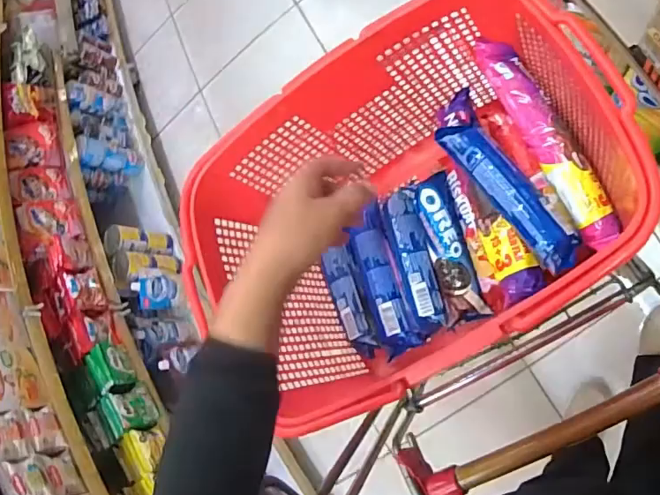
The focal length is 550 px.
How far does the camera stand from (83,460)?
830 mm

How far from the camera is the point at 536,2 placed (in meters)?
0.38

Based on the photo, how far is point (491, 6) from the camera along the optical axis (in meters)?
0.44

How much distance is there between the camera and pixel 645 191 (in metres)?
0.32

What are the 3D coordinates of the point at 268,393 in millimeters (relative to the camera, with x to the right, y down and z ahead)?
(-43, 92, 341)

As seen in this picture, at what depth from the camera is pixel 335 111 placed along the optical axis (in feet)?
1.73

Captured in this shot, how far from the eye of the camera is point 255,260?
1.117 ft

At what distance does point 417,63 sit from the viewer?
1.647 ft

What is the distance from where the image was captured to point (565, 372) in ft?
3.27

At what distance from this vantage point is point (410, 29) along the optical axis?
0.46m

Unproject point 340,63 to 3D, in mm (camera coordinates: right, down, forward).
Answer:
(3, -166, 478)
